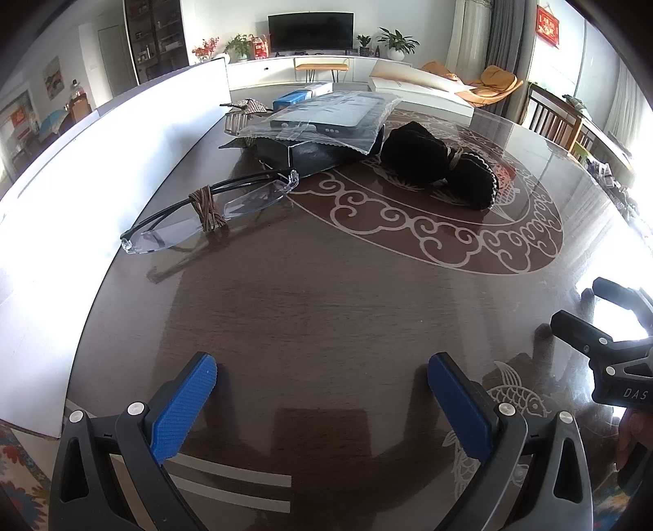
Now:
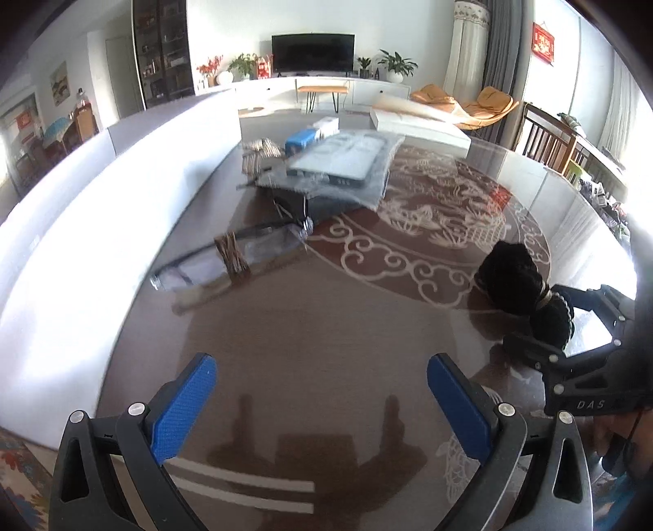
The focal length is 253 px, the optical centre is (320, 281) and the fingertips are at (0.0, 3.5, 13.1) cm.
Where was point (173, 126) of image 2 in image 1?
[158, 91]
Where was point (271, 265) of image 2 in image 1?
[253, 224]
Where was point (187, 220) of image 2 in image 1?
[169, 185]
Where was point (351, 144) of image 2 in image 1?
[343, 99]
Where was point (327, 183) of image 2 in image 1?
[313, 131]
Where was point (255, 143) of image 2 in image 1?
[239, 102]
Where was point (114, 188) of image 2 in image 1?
[93, 150]
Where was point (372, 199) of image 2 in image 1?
[363, 146]
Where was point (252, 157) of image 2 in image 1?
[236, 116]
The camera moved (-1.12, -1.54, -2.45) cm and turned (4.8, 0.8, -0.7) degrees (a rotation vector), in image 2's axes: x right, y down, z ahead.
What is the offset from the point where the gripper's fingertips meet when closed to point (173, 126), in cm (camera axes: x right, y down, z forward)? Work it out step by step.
Same point in image 1: (158, 91)
Lens distortion: too large to triangulate
Depth: about 18.9 cm
Right of the camera: about -15.0 cm
Down from the camera: about -15.8 cm
From the fingertips = (right, down, depth) - fingertips = (-15.0, -15.8, 18.9) - (0.0, 3.5, 13.1) = (-15.0, -19.3, 5.8) cm
Between the fingers? no
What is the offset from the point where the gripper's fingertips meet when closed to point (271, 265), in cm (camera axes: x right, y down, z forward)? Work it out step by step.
Same point in image 1: (253, 224)
Lens distortion: too large to triangulate
Depth: about 19.7 cm
Right of the camera = (x - centre x) * depth / focal length = (271 - 320) * 19.7 / 253 = -3.8 cm
Down from the camera = (y - centre y) * depth / focal length = (265 - 281) * 19.7 / 253 = -1.2 cm
From the fingertips = (right, down, depth) - fingertips = (-3.8, -1.2, 19.7) - (0.0, 3.5, 13.1) = (-3.8, -4.7, 6.6) cm
Between the fingers? no
